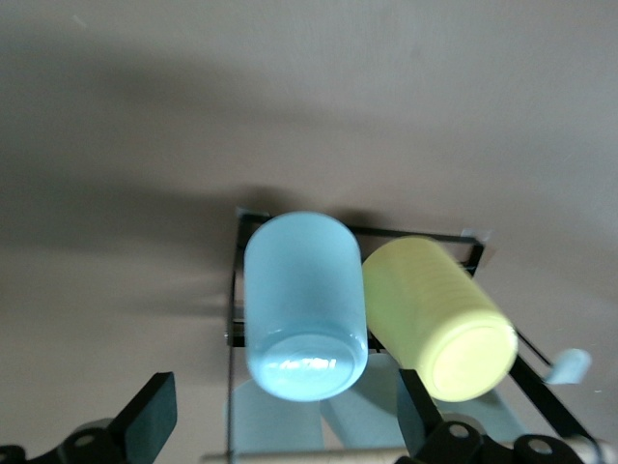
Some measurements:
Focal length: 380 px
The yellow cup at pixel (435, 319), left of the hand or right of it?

Right.

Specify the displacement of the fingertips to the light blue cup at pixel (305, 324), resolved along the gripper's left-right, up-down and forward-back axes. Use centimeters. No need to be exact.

1 cm to the right / 2 cm up / 1 cm forward.

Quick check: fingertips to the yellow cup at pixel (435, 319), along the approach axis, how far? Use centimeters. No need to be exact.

3 cm.

